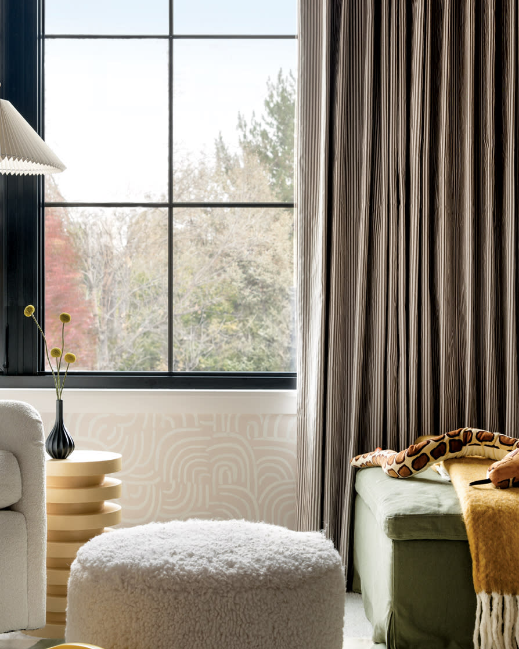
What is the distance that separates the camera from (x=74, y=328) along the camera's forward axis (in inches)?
130

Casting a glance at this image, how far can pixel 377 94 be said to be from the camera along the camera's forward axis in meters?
3.03

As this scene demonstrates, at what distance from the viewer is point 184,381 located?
3.26 meters

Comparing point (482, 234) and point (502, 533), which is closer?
point (502, 533)

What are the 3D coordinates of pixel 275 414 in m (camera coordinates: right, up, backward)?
(0.05, -0.28, -3.19)

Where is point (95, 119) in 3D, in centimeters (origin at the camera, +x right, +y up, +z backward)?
(-52, 65, -332)

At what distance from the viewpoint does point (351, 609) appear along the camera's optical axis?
9.19 feet

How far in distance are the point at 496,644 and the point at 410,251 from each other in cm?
120

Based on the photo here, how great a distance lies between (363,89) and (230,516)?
1.35m

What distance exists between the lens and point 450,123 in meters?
3.01

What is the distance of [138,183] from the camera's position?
331 cm

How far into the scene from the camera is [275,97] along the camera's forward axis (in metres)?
3.27

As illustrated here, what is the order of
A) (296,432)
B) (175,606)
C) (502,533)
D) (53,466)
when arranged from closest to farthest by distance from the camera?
(175,606), (502,533), (53,466), (296,432)

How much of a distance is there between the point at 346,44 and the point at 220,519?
4.76 ft

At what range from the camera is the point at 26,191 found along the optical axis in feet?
10.8

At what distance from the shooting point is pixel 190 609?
1730 millimetres

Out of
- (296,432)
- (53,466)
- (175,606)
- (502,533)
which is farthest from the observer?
(296,432)

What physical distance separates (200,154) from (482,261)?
0.96 m

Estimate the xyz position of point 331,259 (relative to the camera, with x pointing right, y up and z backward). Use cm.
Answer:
(21, 19, -303)

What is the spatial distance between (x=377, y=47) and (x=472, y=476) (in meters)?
1.32

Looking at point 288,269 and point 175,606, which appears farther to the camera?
point 288,269

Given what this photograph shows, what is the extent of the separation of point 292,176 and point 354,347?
631 millimetres

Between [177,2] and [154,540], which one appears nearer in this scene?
[154,540]
